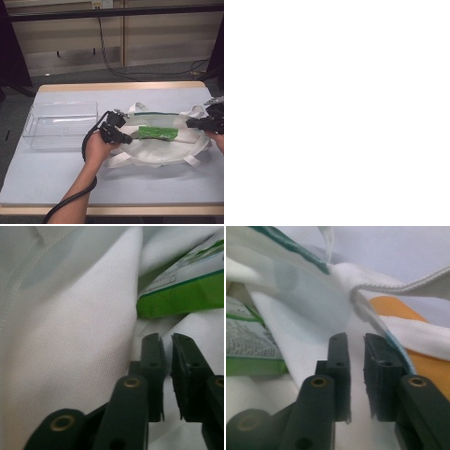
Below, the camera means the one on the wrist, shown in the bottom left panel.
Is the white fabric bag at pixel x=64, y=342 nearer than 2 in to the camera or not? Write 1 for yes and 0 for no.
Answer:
0
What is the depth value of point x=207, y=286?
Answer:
Roughly 93 mm.
